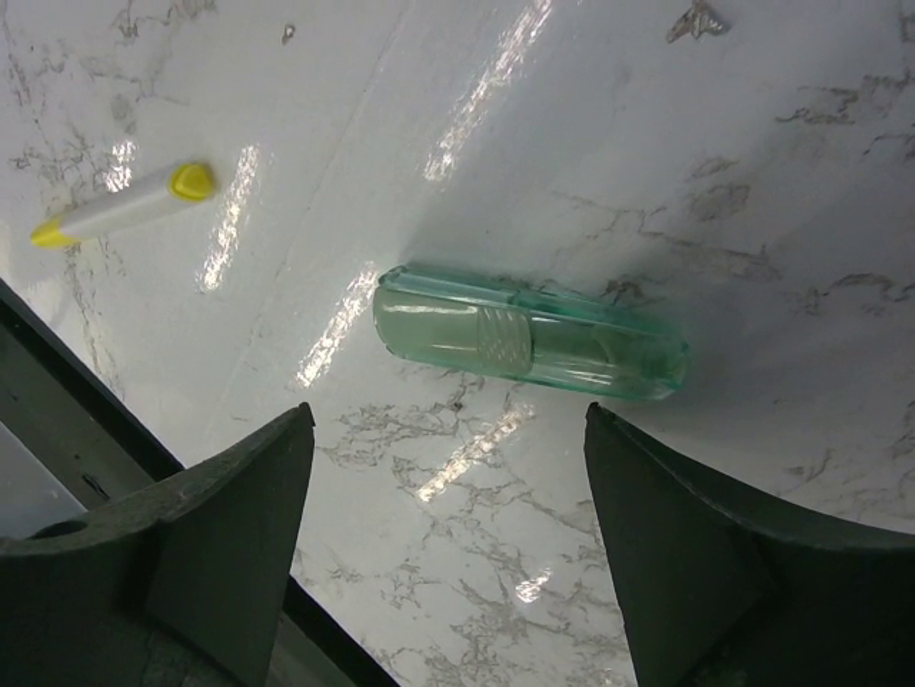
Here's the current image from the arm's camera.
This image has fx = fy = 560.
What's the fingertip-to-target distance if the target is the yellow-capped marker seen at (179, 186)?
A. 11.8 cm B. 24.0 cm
A. 11.8 cm
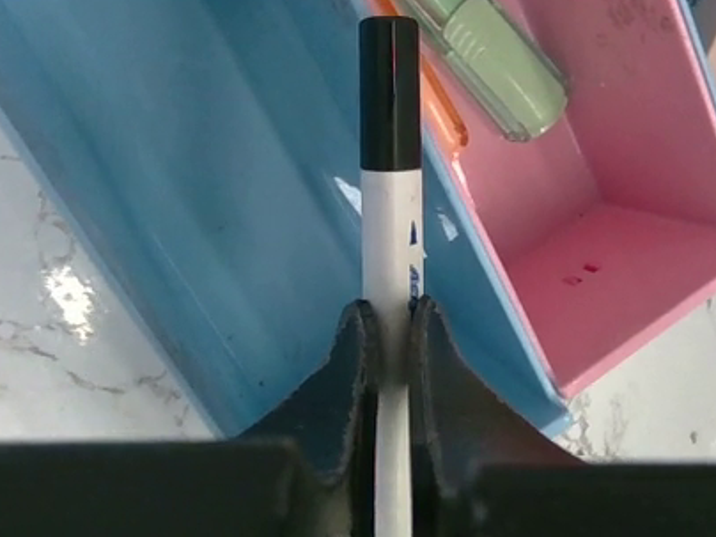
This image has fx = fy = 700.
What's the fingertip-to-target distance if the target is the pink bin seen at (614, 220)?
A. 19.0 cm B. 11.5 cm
B. 11.5 cm
